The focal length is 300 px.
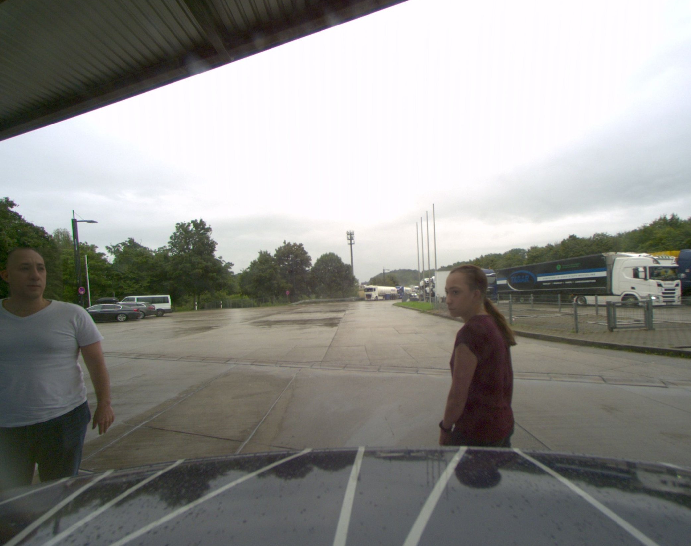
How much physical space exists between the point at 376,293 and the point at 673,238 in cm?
4791

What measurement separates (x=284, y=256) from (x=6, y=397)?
193 feet

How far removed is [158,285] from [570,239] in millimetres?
67020

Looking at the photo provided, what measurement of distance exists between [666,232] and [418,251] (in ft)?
102

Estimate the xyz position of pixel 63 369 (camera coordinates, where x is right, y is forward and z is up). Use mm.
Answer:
(-1551, 1713, -534)

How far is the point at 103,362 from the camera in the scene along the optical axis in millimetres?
8502

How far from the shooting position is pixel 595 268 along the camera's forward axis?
2255cm

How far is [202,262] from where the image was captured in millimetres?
42833

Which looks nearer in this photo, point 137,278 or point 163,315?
point 163,315

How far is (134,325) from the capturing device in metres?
20.0

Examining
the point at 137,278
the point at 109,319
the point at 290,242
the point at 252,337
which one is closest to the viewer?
the point at 252,337

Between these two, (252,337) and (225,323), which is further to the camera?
(225,323)

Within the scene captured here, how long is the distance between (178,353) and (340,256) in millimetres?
59955

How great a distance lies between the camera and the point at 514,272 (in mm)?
31631

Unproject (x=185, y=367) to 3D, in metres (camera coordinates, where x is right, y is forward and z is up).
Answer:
(-3.91, 7.46, -2.33)

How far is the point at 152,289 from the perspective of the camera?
42.6 meters

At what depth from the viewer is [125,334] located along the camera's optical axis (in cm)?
1499

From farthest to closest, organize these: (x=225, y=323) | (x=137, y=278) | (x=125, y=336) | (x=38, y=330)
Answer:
(x=137, y=278) > (x=225, y=323) > (x=125, y=336) > (x=38, y=330)

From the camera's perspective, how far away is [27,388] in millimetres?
1572

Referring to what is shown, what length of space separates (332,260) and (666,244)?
169 ft

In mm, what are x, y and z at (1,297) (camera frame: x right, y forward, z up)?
(-1660, 1549, -126)

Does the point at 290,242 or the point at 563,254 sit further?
the point at 290,242

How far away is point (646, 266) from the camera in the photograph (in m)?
19.0
